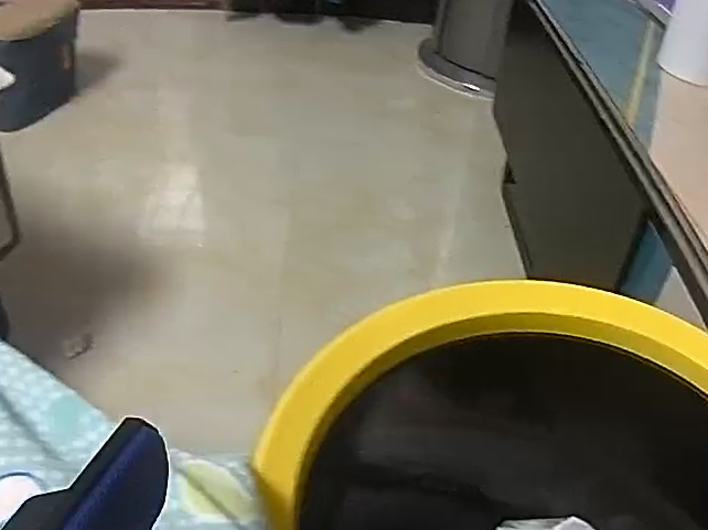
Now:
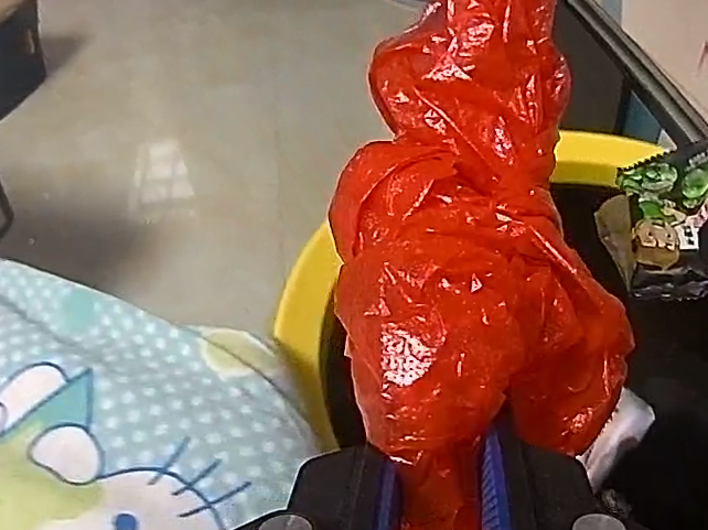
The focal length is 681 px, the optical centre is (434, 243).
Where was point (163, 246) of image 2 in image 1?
[164, 286]
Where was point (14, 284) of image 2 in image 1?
[6, 373]
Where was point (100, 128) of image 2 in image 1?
[121, 156]
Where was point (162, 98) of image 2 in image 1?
[186, 137]
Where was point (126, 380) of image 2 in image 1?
hidden
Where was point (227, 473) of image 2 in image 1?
out of view
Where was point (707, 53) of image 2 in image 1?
out of view
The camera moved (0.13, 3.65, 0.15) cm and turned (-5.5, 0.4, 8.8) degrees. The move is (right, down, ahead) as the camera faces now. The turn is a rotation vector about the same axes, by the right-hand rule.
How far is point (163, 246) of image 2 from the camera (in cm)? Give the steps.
Same point in image 1: (164, 286)
Lens distortion: too large to triangulate
Depth by eye: about 102.4 cm
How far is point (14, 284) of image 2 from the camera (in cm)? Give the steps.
Same point in image 1: (6, 373)
Lens distortion: too large to triangulate
Depth by eye: about 21.4 cm
